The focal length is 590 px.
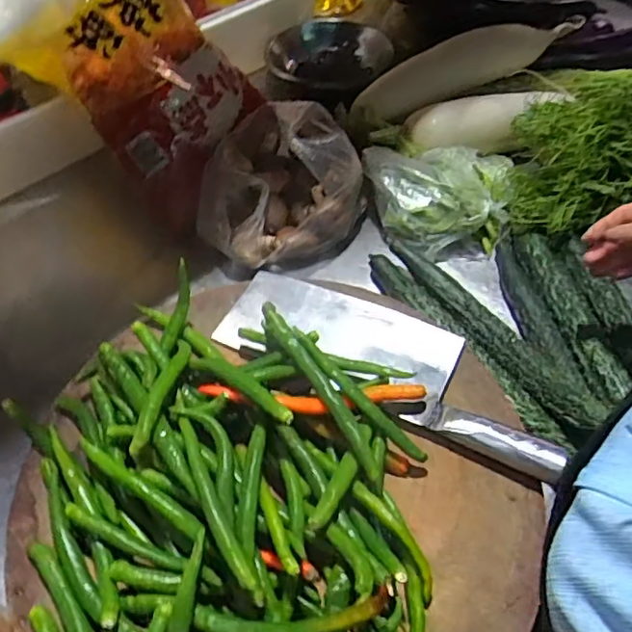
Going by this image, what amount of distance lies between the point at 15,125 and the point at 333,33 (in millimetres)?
569

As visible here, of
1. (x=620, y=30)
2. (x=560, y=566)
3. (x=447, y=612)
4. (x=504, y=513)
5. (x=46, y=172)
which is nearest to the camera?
(x=560, y=566)

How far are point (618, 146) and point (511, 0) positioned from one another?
1.472ft

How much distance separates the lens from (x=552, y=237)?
0.720m

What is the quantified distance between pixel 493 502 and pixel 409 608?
11.3 centimetres

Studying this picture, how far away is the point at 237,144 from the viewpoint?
2.519ft

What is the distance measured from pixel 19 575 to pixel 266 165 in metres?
0.541

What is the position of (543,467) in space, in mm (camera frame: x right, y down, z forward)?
(191, 127, 495)

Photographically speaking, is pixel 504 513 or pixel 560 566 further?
pixel 504 513

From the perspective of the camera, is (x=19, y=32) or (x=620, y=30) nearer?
(x=19, y=32)

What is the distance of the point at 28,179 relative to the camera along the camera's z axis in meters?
0.833

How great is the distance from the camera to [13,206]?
0.830m

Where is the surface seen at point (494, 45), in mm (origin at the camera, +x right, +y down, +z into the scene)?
(264, -399, 872)

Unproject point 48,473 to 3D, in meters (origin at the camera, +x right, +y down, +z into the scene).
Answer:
(-0.230, 0.135, 0.508)

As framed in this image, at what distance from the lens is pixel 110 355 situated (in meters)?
0.524

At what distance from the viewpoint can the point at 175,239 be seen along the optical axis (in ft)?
2.842

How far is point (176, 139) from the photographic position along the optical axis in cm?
77.2

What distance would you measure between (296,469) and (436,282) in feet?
1.006

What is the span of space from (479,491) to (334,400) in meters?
0.144

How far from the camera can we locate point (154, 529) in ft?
1.591

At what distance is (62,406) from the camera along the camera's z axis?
54.9cm

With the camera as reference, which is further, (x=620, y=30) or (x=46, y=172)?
(x=620, y=30)

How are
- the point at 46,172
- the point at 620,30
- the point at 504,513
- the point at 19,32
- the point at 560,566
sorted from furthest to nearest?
1. the point at 620,30
2. the point at 46,172
3. the point at 19,32
4. the point at 504,513
5. the point at 560,566
